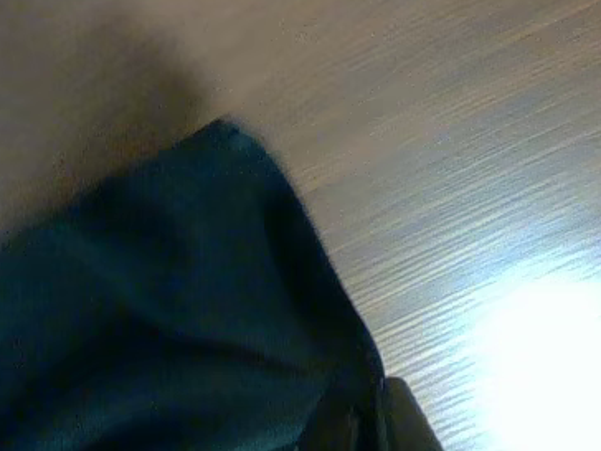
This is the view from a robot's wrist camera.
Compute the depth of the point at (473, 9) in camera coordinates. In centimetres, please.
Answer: roughly 14.8 centimetres
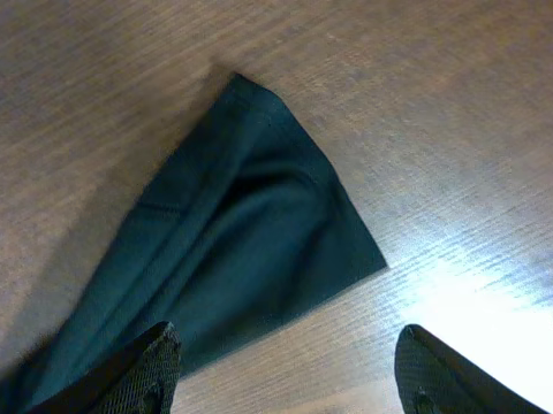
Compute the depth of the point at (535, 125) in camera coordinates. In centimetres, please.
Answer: roughly 17.7 centimetres
